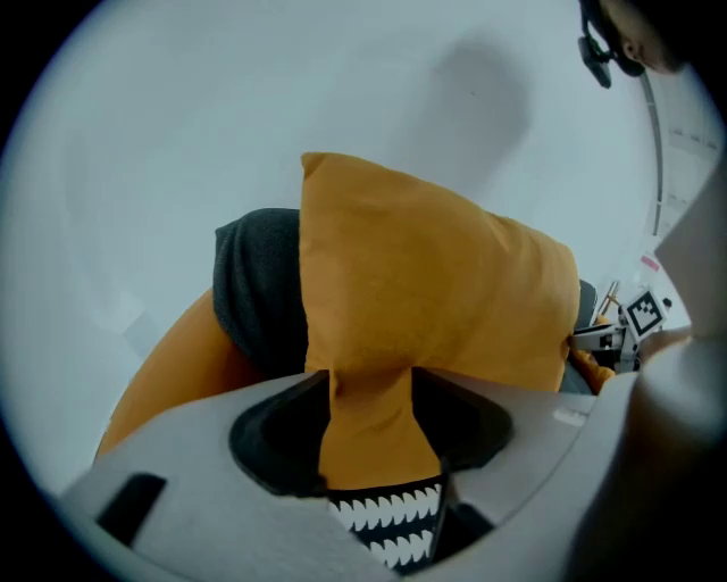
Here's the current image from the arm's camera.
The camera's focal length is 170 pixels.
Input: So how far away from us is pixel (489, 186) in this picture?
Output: It's roughly 25.8 centimetres from the lens.
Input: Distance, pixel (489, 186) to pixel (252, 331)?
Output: 45.6 centimetres or so.
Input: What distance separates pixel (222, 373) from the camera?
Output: Its depth is about 15.2 centimetres.
